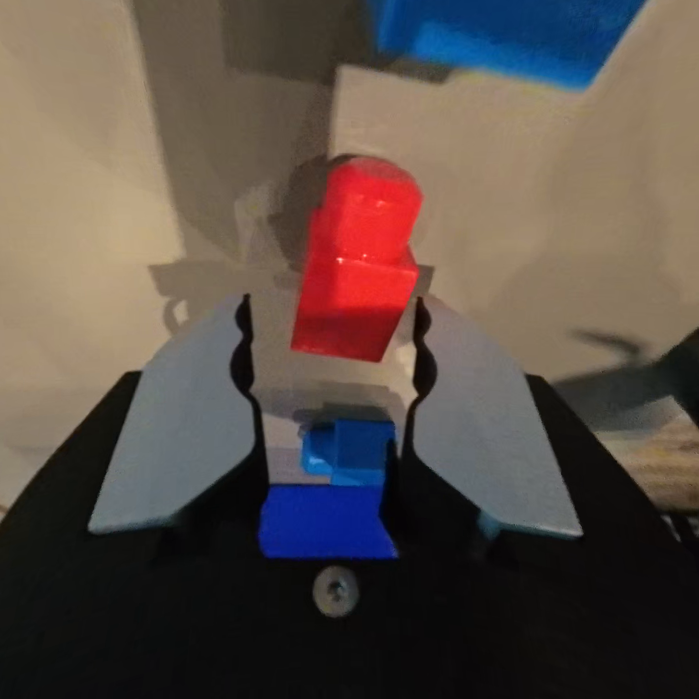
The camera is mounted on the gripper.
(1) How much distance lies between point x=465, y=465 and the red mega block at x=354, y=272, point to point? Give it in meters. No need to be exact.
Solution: 0.06 meters.
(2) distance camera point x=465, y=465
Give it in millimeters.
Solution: 73 millimeters.
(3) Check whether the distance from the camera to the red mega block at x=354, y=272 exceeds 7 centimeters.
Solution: Yes.
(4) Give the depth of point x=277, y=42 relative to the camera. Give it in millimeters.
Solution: 87 millimeters.
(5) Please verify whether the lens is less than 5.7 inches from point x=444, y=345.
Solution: Yes.
